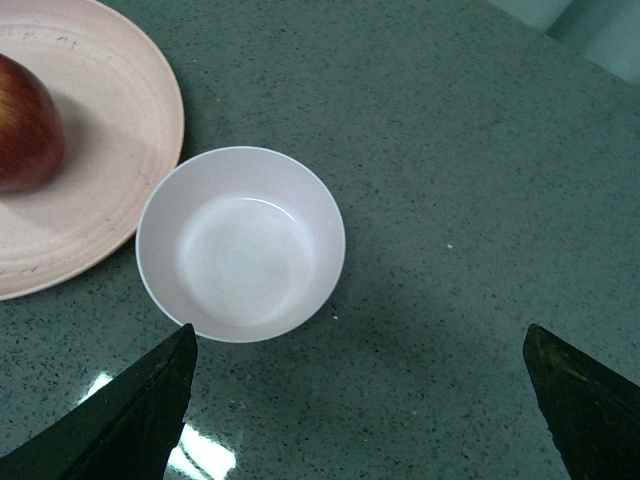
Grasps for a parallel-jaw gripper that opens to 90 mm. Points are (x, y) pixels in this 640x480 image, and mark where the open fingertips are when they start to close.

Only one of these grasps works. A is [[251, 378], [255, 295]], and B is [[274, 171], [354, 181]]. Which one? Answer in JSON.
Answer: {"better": "A", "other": "finger_hits_object"}

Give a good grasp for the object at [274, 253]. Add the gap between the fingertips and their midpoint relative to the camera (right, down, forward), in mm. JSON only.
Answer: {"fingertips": [[274, 267], [361, 268]], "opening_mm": 57, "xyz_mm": [-1, 15, 258]}

